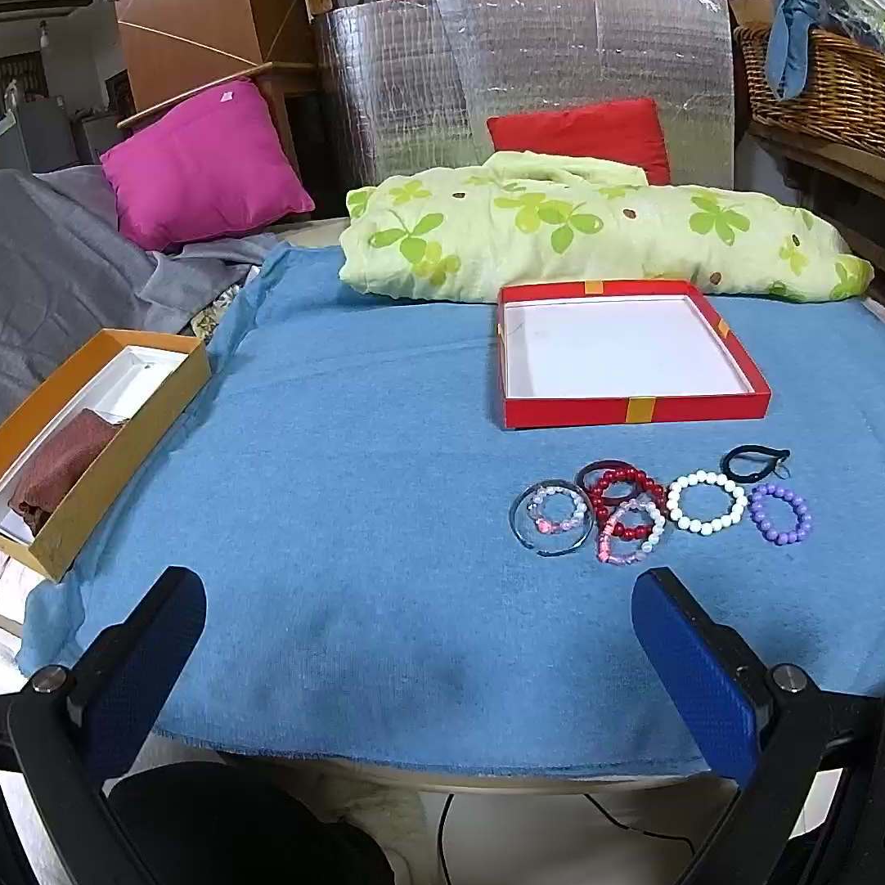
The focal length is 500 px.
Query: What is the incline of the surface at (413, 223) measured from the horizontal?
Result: 23 deg
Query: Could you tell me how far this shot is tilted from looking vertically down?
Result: 47 deg
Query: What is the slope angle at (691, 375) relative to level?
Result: 3 deg
